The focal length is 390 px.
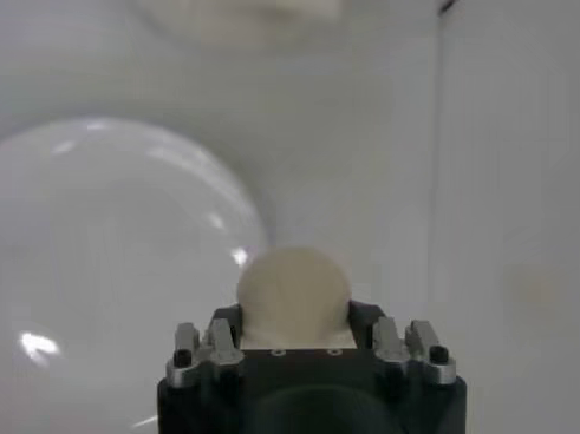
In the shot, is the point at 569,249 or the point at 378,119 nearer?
the point at 569,249

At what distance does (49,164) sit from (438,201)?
0.460 meters

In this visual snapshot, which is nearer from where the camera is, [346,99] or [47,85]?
[47,85]

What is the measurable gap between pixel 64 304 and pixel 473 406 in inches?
18.55

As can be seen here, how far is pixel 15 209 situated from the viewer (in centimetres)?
33.8

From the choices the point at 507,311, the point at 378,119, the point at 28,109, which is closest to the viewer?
the point at 28,109

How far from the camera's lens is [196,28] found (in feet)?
1.329

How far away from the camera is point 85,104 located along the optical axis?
1.205ft

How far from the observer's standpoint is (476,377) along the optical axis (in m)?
0.468

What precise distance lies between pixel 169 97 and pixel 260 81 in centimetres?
10.2

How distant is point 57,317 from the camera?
13.97 inches

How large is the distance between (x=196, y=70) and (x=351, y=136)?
0.197m

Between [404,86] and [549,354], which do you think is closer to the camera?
[549,354]

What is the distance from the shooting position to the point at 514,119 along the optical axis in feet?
1.442

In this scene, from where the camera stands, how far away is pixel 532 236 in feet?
1.362

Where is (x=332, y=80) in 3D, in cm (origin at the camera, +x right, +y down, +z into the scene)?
(5.1, -16.4, 47.1)

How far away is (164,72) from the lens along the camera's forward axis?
39.5cm

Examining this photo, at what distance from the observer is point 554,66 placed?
403 mm

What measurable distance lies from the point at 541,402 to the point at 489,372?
61mm

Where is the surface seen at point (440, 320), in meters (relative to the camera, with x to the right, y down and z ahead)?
(0.200, 0.138, 0.521)

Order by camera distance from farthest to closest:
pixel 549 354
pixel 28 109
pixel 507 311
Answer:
1. pixel 507 311
2. pixel 549 354
3. pixel 28 109

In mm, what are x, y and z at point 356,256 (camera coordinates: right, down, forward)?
(82, 49, 489)

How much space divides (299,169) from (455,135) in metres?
0.218
